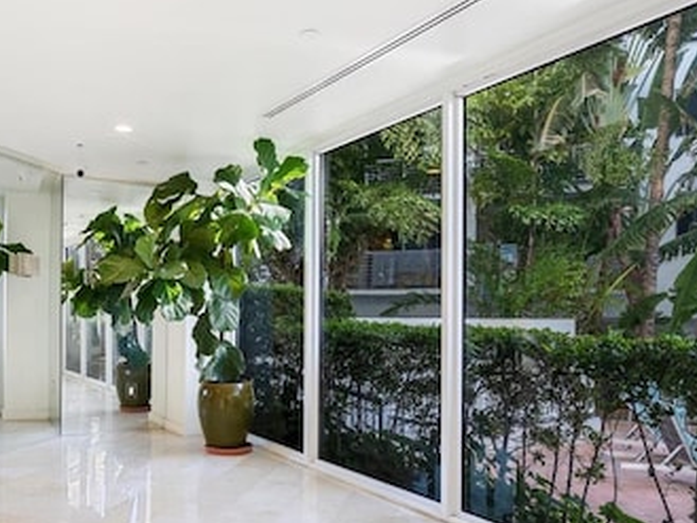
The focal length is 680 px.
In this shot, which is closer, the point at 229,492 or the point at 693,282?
the point at 693,282

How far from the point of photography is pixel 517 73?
4.18 meters

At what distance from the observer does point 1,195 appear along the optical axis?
19.8 feet

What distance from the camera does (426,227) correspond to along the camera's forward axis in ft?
15.6

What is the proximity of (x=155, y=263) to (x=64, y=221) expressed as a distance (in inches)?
65.7

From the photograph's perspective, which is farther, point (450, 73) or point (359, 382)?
point (359, 382)

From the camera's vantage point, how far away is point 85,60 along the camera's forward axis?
3.83 metres

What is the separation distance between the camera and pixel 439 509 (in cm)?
444

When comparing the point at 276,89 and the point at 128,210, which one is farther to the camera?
the point at 128,210

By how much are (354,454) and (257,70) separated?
298 centimetres

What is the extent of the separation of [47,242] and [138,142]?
165 cm

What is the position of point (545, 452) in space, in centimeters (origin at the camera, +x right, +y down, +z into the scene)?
(105, 106, 397)

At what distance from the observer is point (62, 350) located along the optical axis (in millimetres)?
6533

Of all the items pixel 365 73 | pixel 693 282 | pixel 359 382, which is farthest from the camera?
pixel 359 382

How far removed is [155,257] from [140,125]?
1.18m

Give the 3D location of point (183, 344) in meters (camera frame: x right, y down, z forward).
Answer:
(-1.78, 0.88, 7.07)

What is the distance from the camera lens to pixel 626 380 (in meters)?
3.63

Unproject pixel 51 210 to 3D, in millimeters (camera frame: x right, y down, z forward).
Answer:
(-2983, -523, 6487)

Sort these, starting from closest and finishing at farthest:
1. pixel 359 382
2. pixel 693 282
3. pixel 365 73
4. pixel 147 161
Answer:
pixel 693 282 < pixel 365 73 < pixel 359 382 < pixel 147 161

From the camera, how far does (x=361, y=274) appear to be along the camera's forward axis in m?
5.40

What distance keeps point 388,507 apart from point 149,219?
3.22 m

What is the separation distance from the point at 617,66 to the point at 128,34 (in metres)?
2.48

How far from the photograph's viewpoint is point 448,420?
4424mm
